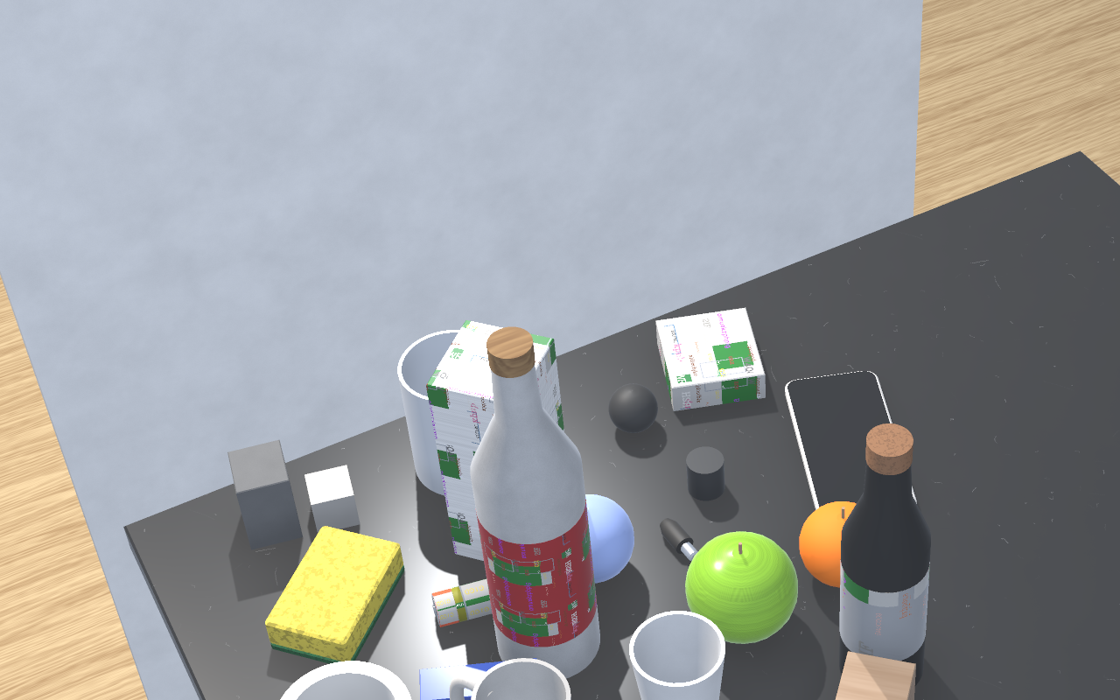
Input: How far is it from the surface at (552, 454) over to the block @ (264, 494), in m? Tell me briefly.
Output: Estimated: 0.31 meters.
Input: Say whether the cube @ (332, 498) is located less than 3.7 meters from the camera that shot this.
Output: Yes
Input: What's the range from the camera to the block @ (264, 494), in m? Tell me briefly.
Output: Depth: 1.61 meters.
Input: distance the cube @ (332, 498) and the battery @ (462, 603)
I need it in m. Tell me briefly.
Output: Estimated: 0.15 meters.
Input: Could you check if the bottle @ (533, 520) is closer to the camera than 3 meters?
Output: Yes
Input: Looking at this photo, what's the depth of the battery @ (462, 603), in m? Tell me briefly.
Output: Looks like 1.56 meters.
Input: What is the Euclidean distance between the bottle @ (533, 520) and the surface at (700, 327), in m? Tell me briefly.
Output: Around 0.39 meters, point to point.
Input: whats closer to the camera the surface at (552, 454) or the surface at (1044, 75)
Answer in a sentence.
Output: That would be the surface at (552, 454).
